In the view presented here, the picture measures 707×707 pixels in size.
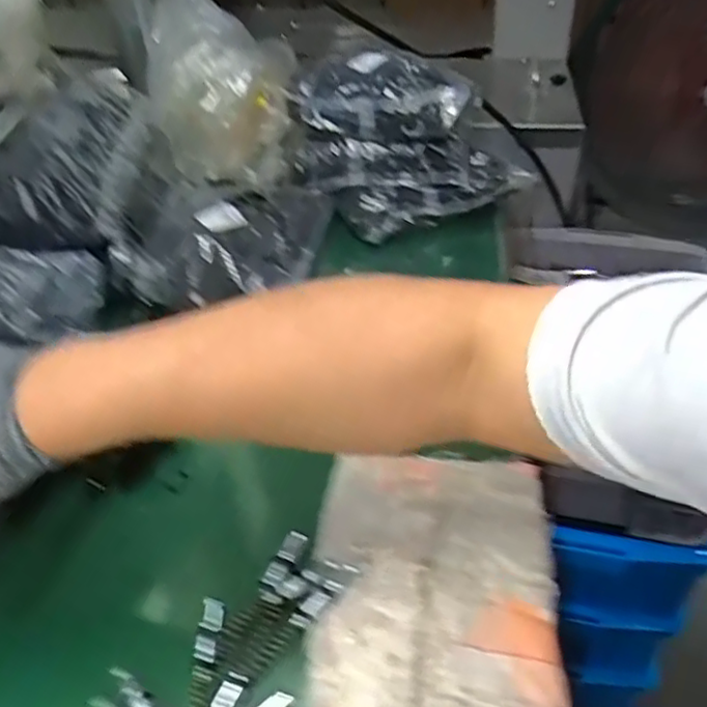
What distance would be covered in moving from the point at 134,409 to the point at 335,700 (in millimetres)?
195

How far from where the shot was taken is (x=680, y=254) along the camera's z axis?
3.159ft

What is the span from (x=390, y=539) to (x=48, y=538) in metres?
0.251

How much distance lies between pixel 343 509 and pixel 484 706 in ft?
0.575

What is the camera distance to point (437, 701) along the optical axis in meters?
0.374

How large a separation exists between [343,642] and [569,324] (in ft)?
0.771

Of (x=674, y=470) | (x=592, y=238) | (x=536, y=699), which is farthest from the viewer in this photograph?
(x=592, y=238)

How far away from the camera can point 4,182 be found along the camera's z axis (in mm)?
593

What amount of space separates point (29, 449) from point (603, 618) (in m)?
0.761

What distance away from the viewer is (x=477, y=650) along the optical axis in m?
0.393

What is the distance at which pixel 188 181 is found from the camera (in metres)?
0.785

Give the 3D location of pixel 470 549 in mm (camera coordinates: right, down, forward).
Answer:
(76, 127, 441)

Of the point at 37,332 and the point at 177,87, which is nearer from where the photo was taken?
the point at 37,332

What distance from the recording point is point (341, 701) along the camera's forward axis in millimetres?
376

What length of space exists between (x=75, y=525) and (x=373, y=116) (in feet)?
1.602

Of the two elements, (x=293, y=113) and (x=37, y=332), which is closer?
(x=37, y=332)

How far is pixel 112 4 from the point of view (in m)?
0.768

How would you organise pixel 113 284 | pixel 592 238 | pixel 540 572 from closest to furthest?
pixel 540 572 → pixel 113 284 → pixel 592 238

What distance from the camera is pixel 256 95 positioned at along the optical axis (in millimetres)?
755

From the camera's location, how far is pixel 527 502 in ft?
1.524

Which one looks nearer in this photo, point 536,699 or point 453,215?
point 536,699

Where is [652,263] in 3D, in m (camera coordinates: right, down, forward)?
(0.427, -0.128, 0.971)

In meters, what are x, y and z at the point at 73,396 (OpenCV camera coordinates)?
(-0.135, 0.021, 0.327)
